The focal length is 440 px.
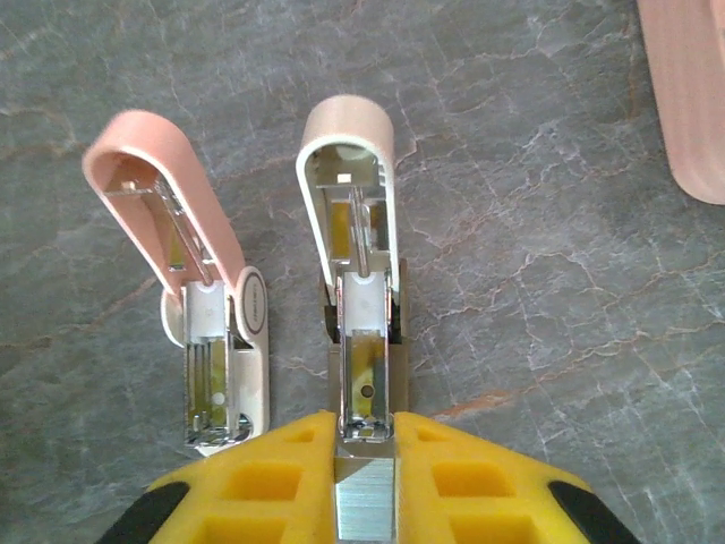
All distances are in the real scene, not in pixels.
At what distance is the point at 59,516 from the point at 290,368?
10.2 cm

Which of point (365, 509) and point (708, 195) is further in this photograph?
point (708, 195)

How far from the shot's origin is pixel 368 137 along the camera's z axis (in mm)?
94

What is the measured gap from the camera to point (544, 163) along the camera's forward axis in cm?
15.9

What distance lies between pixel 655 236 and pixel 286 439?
14.2 cm

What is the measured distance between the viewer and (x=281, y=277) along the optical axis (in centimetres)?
16.4

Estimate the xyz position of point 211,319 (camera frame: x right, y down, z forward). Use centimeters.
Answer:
(-5.1, 1.6, 14.4)

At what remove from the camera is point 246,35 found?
0.583 ft

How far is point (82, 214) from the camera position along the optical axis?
0.576ft

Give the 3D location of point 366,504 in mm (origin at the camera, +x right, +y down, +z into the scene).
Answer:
(0, 53, 99)

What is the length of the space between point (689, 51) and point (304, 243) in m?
0.134

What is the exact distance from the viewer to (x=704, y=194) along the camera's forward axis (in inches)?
5.69

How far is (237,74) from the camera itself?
0.577 feet

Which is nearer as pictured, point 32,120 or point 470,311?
point 470,311

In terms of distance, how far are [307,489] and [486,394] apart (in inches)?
4.03

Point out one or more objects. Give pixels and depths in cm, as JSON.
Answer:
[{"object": "pink-lidded stapler", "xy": [215, 351], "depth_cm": 14.4}, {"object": "cream-lidded stapler", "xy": [363, 306], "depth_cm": 13.8}]

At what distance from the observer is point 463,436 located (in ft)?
0.259

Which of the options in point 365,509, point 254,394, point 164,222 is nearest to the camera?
point 365,509
